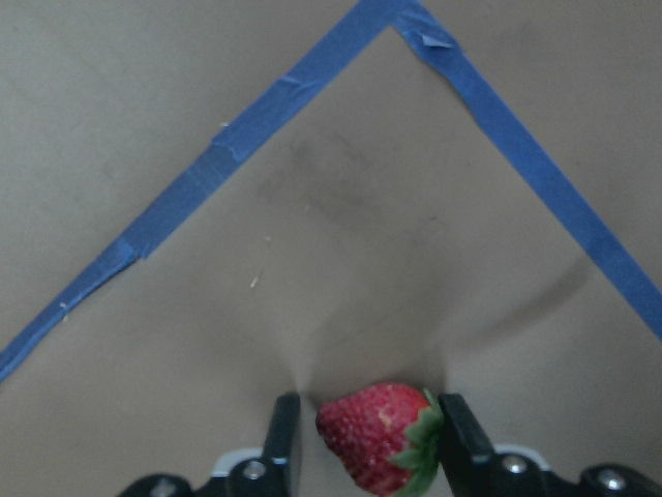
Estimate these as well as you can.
The real-world distance between pixel (x=610, y=44) and pixel (x=252, y=115) is approximately 4.1 inches.
The straight-line distance between pixel (x=467, y=377) and pixel (x=223, y=328) is 3.0 inches.
Pixel (x=467, y=377) lies at roughly 6.0 inches from the camera.
The distance from the camera to pixel (x=223, y=328) is 5.6 inches.
The camera sees pixel (x=252, y=115) at a depth of 5.3 inches.
